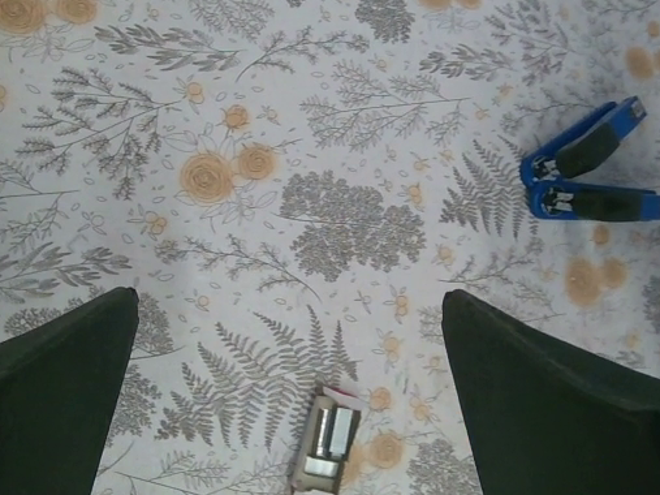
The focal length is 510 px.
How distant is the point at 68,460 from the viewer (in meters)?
0.104

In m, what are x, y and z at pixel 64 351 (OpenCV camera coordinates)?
(-0.055, 0.021, 0.101)

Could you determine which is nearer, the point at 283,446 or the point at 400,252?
the point at 283,446

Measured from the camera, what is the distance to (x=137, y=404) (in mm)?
344

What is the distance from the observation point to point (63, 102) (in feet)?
1.147

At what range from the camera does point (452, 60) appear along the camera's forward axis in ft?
1.569

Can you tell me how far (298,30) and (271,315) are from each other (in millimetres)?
240

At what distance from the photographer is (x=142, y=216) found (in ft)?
1.181

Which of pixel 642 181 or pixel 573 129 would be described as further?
pixel 642 181

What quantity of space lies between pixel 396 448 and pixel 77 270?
0.278 metres

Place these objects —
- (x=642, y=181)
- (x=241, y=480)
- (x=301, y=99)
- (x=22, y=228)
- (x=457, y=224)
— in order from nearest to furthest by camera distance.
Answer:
(x=22, y=228), (x=241, y=480), (x=301, y=99), (x=457, y=224), (x=642, y=181)

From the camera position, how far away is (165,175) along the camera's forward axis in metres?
0.370

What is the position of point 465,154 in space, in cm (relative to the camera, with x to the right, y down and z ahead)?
(12.3, -8.6, 46.9)

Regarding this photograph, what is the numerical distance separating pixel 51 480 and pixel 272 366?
0.945 ft

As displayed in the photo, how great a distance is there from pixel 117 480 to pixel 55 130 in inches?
9.65

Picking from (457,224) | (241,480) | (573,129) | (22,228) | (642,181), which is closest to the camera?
(22,228)

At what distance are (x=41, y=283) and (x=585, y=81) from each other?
542 millimetres

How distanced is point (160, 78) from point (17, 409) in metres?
0.341

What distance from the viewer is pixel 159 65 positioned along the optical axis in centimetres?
37.8

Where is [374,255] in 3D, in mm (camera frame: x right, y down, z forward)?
(36, 7, 423)

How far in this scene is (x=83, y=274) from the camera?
34.1 centimetres

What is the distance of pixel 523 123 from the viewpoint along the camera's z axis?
499mm

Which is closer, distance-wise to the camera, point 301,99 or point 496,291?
point 301,99
